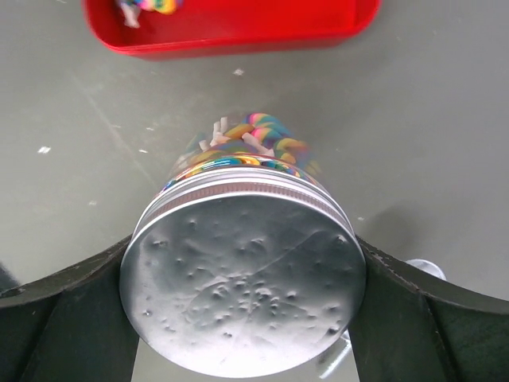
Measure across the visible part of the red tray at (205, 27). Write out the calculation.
True size ≈ 17.0 cm
Opposite edges: (91, 29), (362, 29)
Apparent size = 362 - 91 = 271 px
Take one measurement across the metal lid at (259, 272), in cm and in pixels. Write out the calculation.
True size ≈ 8.0 cm
Opposite edges: (121, 272), (364, 272)
Apparent size = 364 - 121 = 243 px
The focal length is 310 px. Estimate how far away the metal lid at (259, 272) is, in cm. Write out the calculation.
Depth = focal length * true size / apparent size = 310 * 8.0 / 243 = 10.2 cm
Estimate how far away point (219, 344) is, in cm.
11.5
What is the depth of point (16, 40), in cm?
25.1
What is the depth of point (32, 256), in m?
0.309
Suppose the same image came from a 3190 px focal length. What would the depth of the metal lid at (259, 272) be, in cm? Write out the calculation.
Depth = focal length * true size / apparent size = 3190 * 8.0 / 243 = 105.0 cm
